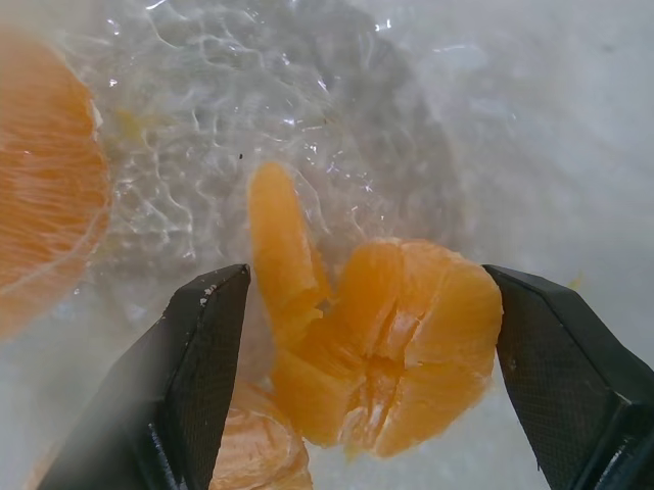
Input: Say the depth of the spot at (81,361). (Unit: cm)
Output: 10.5
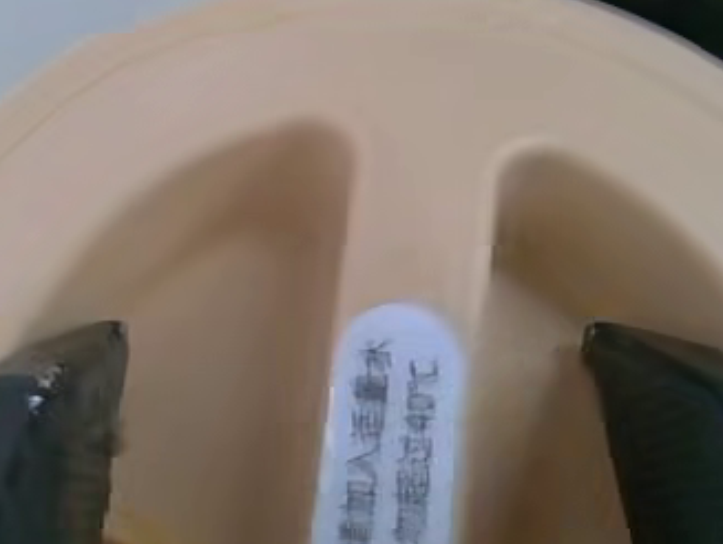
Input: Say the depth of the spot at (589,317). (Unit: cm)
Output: 11.1
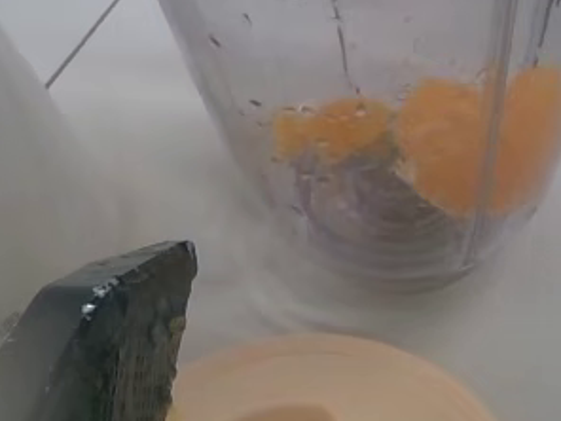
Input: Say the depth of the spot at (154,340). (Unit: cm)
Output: 8.7
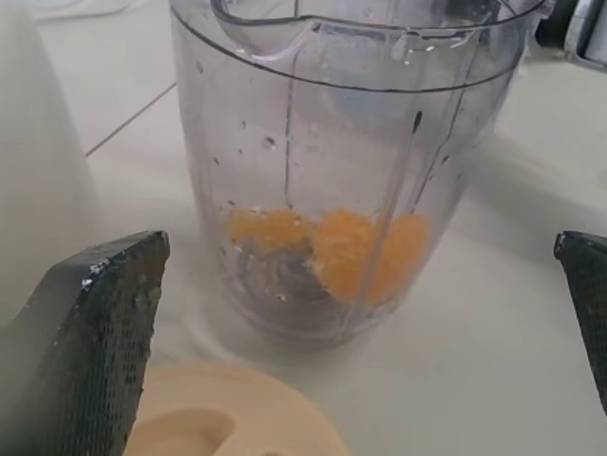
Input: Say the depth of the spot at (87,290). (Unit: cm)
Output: 6.9
